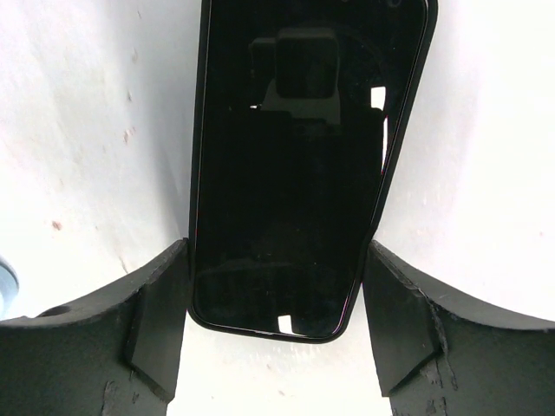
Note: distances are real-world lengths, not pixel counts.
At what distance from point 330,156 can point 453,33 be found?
6.4cm

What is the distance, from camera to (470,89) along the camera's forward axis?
131 millimetres

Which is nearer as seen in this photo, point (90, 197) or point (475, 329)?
point (475, 329)

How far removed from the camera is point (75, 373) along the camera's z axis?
0.064m

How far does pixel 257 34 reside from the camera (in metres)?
0.118

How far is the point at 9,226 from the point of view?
162 millimetres

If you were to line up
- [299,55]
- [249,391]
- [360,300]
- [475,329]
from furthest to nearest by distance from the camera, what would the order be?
[249,391] > [360,300] > [299,55] > [475,329]

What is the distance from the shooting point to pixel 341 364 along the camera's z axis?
18.2 cm

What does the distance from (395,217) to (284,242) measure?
0.051 metres

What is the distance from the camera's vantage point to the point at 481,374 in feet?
0.199

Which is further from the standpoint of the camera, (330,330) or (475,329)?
(330,330)

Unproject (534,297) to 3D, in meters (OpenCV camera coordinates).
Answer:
(0.123, 0.043, 0.163)

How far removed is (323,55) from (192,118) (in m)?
0.058

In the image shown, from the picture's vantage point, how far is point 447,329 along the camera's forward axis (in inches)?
2.85

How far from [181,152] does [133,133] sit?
22mm

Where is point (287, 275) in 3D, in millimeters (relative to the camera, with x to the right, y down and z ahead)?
(3, 29, 149)

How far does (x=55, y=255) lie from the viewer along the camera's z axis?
0.166 m

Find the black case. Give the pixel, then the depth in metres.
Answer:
[286, 165], 0.133 metres
